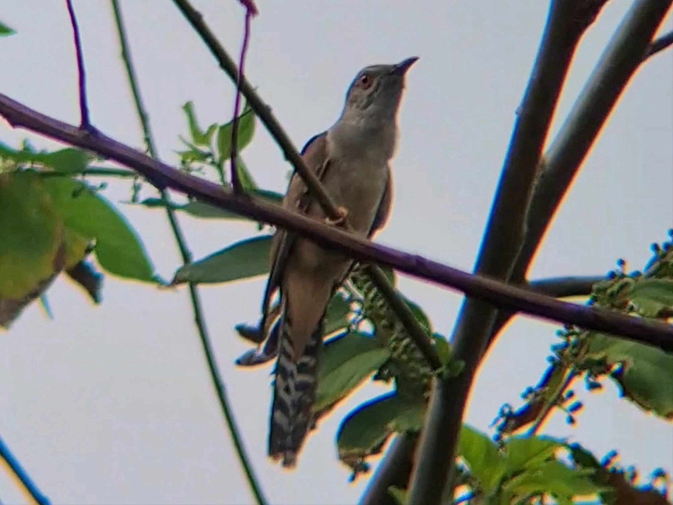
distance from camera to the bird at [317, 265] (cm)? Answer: 86.2 cm
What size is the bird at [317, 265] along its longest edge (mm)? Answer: 220 mm
